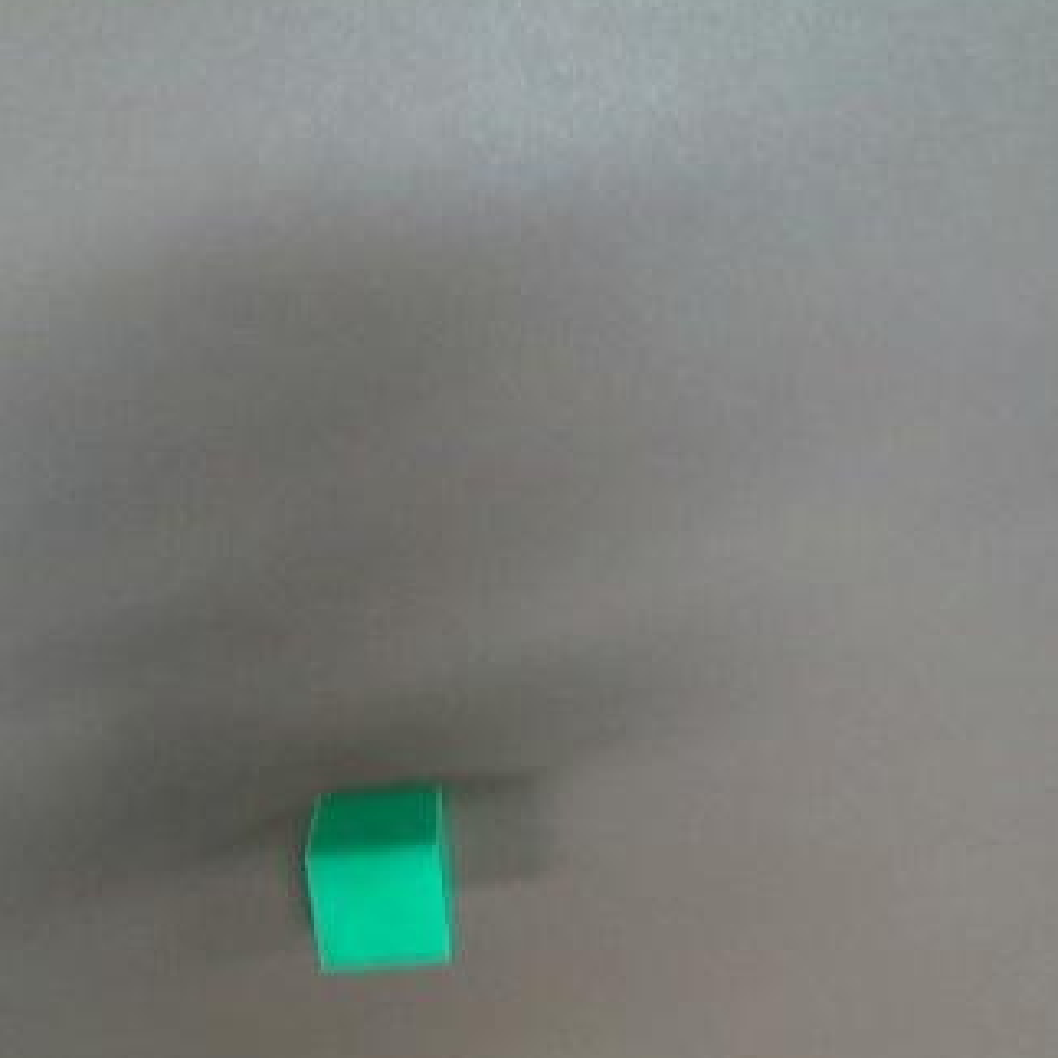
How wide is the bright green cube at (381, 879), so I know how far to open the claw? 38mm.
